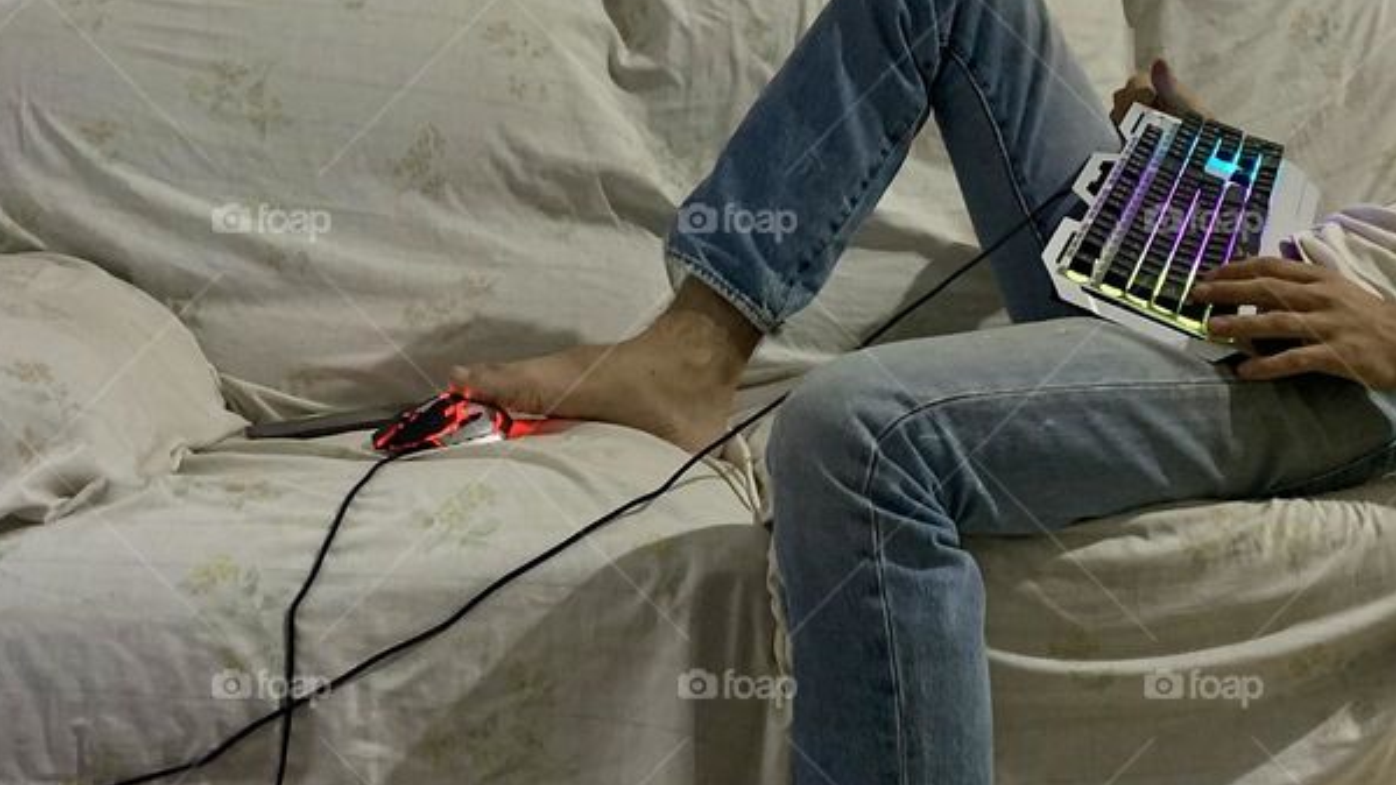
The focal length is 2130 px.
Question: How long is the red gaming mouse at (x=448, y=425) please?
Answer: Approximately 0.12 meters.

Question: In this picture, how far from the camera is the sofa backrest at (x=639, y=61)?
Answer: About 1.94 meters from the camera.

